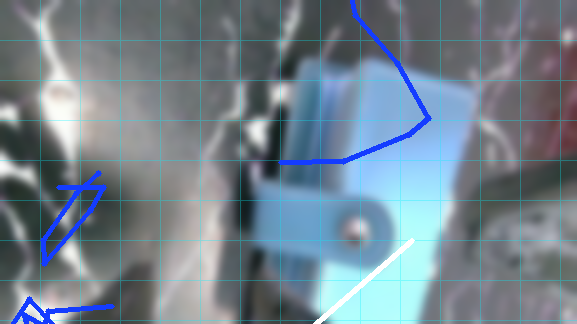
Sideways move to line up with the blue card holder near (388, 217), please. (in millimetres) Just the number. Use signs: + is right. 54
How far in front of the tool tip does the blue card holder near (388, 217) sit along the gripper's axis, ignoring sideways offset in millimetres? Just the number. 19
